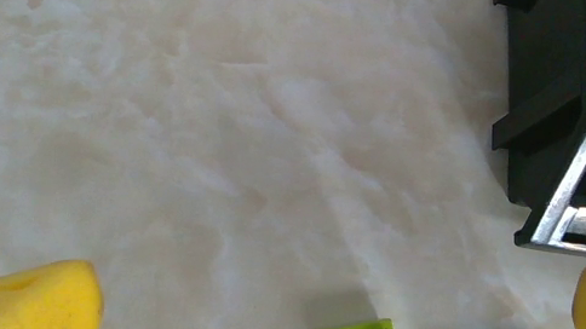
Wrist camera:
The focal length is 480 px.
[request] Suppose the image is cut in two down the middle and only the left piece is saved. Is the black bin near <547, 50> in the saved piece?
1. no
2. yes
[reply] 1. no
[request] If the camera panned right, would the black bin near <547, 50>'s distance from the centre of the view grow?
1. no
2. yes
[reply] 1. no
